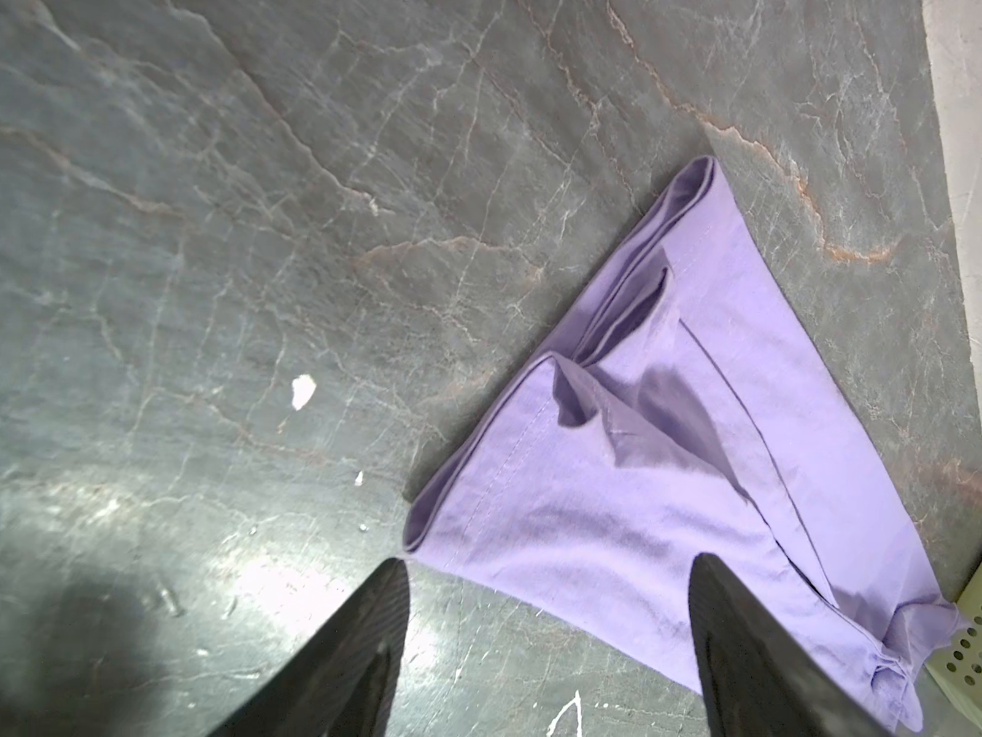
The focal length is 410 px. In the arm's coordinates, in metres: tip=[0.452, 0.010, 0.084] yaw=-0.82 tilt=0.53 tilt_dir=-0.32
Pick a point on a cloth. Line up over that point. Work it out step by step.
Cloth: pixel (577, 538)
Spot straight below the gripper: (464, 464)
Offset right in the image ≈ 0.050 m
Offset up in the image ≈ -0.045 m
Image right, in the arm's axes = (cos(yaw), sin(yaw)) = (cos(-0.82), sin(-0.82)) = (0.682, -0.731)
Image up, in the arm's axes = (-sin(yaw), cos(yaw)) = (0.731, 0.682)
Move = offset right × image right + offset up × image up = 0.050 × (0.682, -0.731) + (-0.045) × (0.731, 0.682) = (0.001, -0.067) m
New position = tip + move = (0.452, 0.010) + (0.001, -0.067) = (0.453, -0.057) m
Length of the move = √(0.001² + (-0.067)²) = 0.067 m
Lined up before the move (within 0.02 m)? 0.067 ≥ 0.02, so no
